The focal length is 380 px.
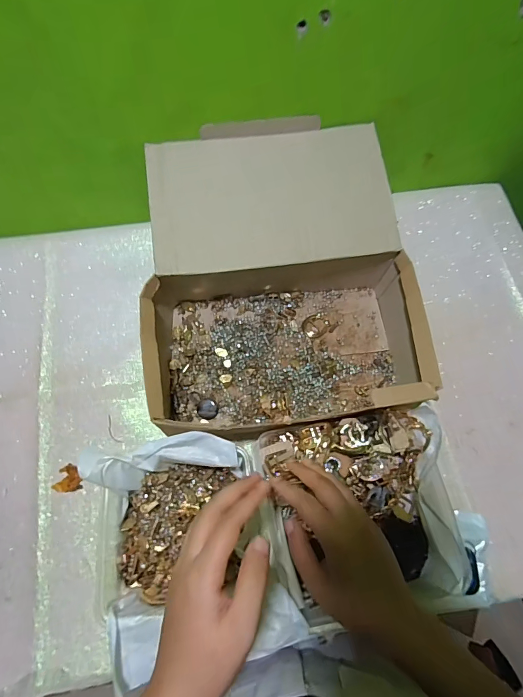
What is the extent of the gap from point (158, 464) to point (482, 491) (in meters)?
0.411

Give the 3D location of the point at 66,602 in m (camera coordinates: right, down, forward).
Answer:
(-0.222, 0.288, 0.430)

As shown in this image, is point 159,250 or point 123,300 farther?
point 123,300

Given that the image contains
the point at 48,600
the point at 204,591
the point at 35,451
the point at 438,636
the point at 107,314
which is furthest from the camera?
the point at 107,314

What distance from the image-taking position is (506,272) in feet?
1.935

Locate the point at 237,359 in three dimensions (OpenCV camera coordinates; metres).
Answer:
(-0.034, 0.016, 0.531)

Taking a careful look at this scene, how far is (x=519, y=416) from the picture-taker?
1.683 feet

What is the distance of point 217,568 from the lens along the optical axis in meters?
0.245

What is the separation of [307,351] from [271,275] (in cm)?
11.9

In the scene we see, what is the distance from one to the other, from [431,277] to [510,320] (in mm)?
129

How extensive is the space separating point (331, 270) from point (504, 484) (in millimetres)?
358

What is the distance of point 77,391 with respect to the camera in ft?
1.706

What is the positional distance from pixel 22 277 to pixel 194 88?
0.371 meters

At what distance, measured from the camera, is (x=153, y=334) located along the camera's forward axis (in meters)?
0.446

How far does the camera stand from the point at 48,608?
1.400ft

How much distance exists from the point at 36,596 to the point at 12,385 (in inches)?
10.33

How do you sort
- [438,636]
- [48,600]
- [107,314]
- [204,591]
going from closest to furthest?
[204,591]
[438,636]
[48,600]
[107,314]

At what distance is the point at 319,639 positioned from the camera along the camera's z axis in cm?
41.8

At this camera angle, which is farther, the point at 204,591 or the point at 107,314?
the point at 107,314

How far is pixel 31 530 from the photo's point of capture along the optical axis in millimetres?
454

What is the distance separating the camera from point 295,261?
0.489m

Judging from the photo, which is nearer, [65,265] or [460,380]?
[460,380]

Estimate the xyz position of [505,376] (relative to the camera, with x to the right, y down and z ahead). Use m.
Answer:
(0.344, 0.040, 0.534)
